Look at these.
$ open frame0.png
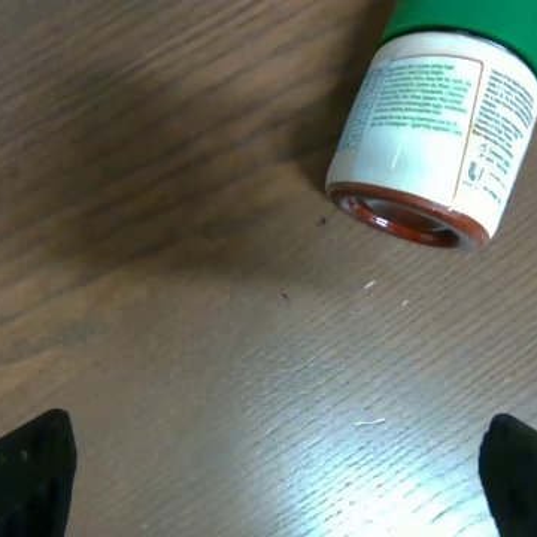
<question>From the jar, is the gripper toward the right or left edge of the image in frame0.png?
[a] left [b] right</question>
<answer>[a]</answer>
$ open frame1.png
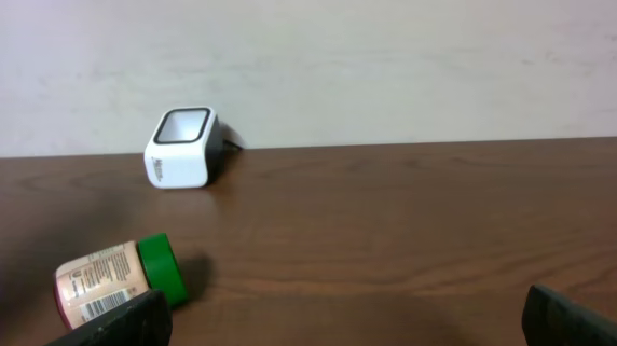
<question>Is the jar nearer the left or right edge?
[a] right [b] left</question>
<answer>[b]</answer>
